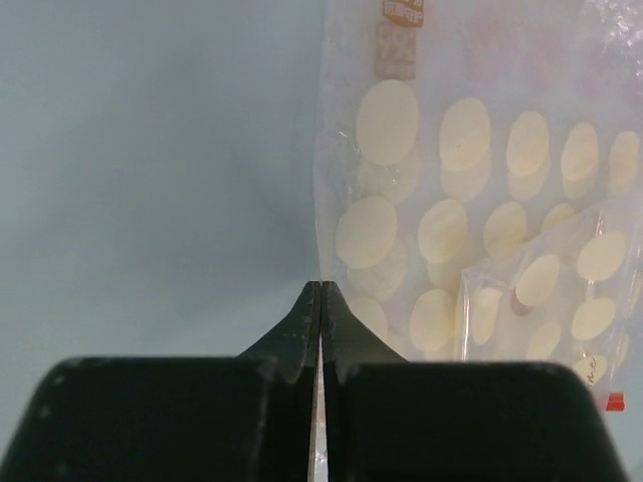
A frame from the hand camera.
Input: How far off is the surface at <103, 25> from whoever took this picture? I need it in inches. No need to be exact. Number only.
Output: 4
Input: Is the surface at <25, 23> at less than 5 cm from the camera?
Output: no
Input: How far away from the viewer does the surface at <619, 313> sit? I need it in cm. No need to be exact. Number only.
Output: 25
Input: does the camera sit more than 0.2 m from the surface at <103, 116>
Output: no
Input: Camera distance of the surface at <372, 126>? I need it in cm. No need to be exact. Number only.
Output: 15
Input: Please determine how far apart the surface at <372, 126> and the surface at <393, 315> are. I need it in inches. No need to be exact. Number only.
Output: 3
